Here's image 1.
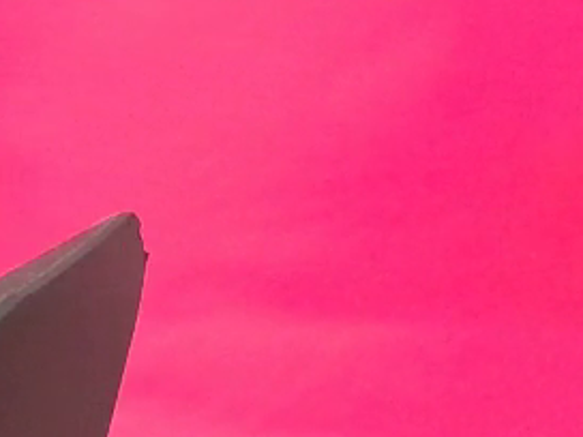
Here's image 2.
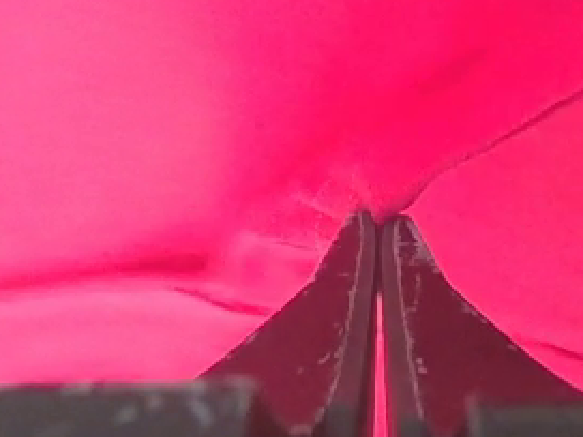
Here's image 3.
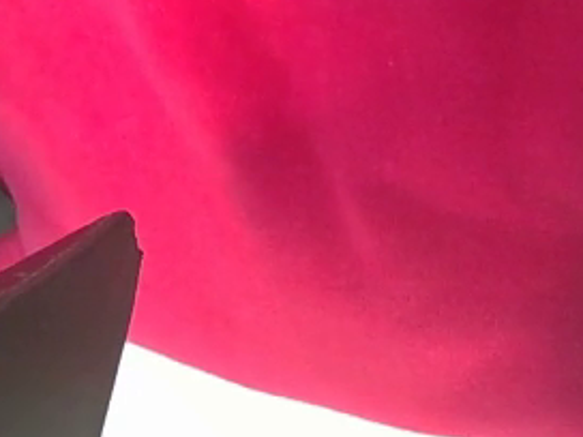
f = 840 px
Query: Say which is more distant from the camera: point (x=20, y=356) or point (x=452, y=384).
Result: Comparing how far point (x=20, y=356) and point (x=452, y=384) are from the camera, the farther is point (x=452, y=384).
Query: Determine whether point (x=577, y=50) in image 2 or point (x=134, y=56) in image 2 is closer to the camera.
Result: The nearer to the camera, of point (x=577, y=50) in image 2 and point (x=134, y=56) in image 2, is point (x=577, y=50) in image 2.
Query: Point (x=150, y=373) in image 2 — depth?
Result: Point (x=150, y=373) in image 2 has a depth from the camera of 30.2 centimeters.
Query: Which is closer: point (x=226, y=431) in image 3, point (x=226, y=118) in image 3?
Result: Comparing how far point (x=226, y=431) in image 3 and point (x=226, y=118) in image 3 are from the camera, the nearer is point (x=226, y=118) in image 3.
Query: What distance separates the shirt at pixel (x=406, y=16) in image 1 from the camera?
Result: Along the camera's viewing axis, the shirt at pixel (x=406, y=16) in image 1 is 44.5 centimeters out.
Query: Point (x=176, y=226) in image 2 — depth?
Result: Point (x=176, y=226) in image 2 lies at roughly 26.2 centimeters from the camera.
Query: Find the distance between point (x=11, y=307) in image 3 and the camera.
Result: The camera depth at point (x=11, y=307) in image 3 is 10.7 centimeters.
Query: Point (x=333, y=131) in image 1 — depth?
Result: Relative to the camera, point (x=333, y=131) in image 1 sits at a depth of 46.1 centimeters.
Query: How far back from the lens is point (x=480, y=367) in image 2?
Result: Looking through the camera, point (x=480, y=367) in image 2 is about 8.1 centimeters away.
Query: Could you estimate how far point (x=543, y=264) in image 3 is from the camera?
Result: The estimated depth of point (x=543, y=264) in image 3 from the camera is 16.3 centimeters.
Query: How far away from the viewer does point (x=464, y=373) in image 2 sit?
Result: The z-distance from the camera to point (x=464, y=373) in image 2 is 7.9 centimeters.
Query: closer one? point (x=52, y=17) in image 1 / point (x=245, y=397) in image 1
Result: Comparing point (x=52, y=17) in image 1 with point (x=245, y=397) in image 1, the nearer to the camera is point (x=245, y=397) in image 1.
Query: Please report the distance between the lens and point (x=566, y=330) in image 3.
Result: Point (x=566, y=330) in image 3 lies at roughly 16.6 centimeters from the camera.
